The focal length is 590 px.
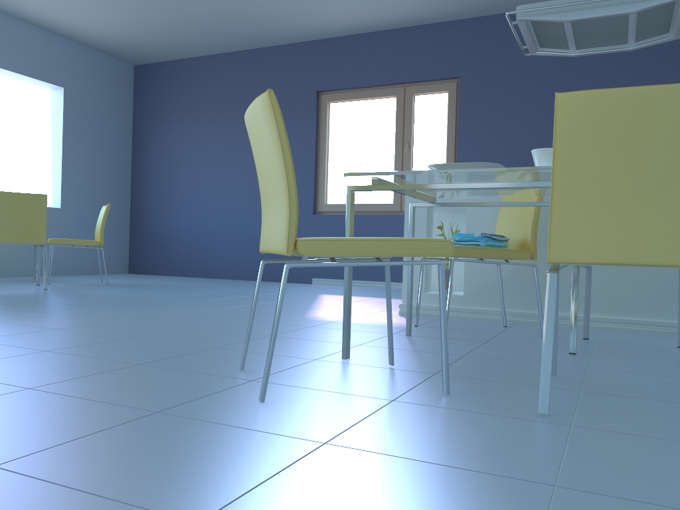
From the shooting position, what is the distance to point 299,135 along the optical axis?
6093mm

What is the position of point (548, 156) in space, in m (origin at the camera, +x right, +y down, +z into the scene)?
(0.63, -0.30, 1.78)

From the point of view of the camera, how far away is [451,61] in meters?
5.42

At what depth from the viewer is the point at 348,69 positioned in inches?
231

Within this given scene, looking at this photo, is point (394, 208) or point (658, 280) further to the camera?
point (394, 208)

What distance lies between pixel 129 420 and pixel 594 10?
2.86m

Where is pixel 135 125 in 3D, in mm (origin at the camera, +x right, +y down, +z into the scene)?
(-2445, -1546, 7051)

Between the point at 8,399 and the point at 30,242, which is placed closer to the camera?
the point at 8,399

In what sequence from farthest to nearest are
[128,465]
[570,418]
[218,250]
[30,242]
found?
[218,250] → [30,242] → [570,418] → [128,465]

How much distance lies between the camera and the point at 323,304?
149 inches

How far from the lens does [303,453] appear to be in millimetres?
995

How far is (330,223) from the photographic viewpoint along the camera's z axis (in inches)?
234

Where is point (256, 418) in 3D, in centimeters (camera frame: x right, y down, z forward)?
(-17, 33, 120)

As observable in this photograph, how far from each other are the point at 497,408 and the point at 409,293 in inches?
44.7

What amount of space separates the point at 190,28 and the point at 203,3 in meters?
0.65

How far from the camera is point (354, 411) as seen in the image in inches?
49.9

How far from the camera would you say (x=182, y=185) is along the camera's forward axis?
6739 millimetres

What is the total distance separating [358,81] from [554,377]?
4.63 meters

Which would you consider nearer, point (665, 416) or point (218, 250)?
point (665, 416)

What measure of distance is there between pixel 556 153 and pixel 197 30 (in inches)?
210

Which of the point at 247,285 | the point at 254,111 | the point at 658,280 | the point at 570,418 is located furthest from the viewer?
the point at 247,285

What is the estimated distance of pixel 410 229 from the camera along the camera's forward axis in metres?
2.45

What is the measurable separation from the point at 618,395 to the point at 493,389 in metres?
0.31
